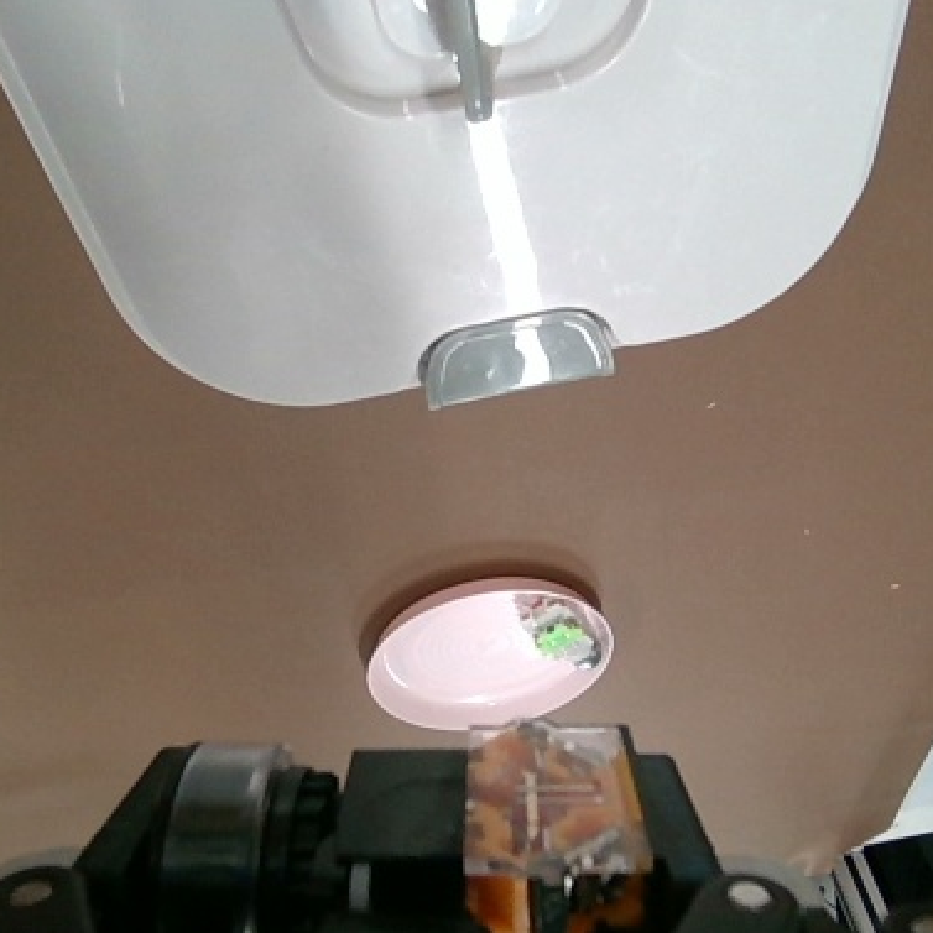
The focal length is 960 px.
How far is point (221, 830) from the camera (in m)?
0.122
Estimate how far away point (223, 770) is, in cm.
13.2
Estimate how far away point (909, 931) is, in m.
0.105
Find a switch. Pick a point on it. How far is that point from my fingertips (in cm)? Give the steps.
Where the fingertips would meet: at (415, 824), depth ≈ 16.4 cm
Switch: at (520, 360), depth ≈ 31.6 cm
Forward = object depth − fingertip depth = 31.6 − 16.4 = 15.2 cm
Right of the fingertips ≈ 2.5 cm
Down from the fingertips ≈ -9.5 cm
Straight-line distance = √(forward² + right² + down²) = √(15.2² + 2.5² + (-9.5)²) = 18.1 cm
